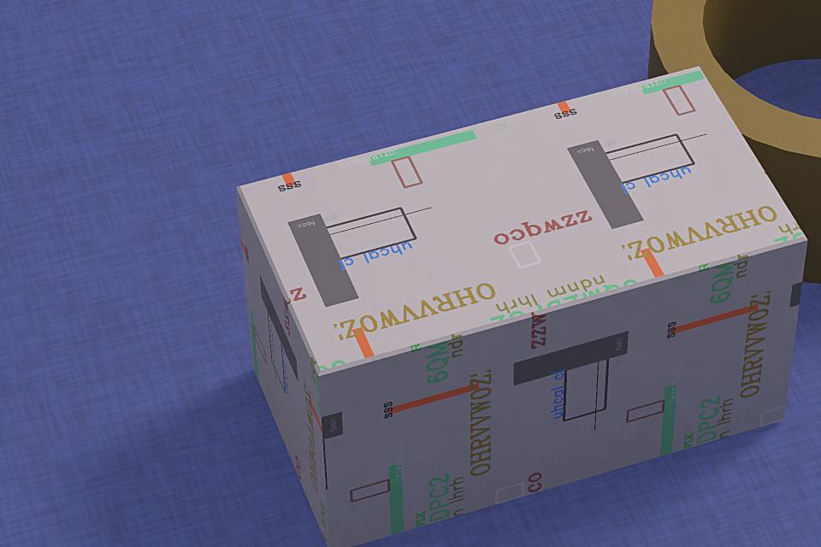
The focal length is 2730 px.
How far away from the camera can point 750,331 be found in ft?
2.223

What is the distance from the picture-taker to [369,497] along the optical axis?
67.2cm

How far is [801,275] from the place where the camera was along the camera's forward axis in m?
0.669

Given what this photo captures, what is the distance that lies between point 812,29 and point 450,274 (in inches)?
7.54

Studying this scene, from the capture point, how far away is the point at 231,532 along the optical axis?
68.9 cm

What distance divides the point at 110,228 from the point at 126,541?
0.110 metres

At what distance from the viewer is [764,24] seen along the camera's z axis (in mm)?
788

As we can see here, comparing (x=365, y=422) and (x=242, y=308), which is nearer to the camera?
(x=365, y=422)

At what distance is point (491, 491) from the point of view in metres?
0.688

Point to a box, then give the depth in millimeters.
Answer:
[519, 304], 646 millimeters

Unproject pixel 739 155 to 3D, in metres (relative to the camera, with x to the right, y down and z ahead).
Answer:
(0.082, -0.029, 0.678)

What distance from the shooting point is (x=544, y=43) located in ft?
2.658

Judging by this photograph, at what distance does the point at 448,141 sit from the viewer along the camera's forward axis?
2.242 ft

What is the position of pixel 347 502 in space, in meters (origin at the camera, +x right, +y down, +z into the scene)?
(-0.015, 0.056, 0.671)

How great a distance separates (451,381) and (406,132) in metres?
0.150

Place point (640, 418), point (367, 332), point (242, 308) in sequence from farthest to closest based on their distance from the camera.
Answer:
1. point (242, 308)
2. point (640, 418)
3. point (367, 332)

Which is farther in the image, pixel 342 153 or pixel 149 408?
pixel 342 153
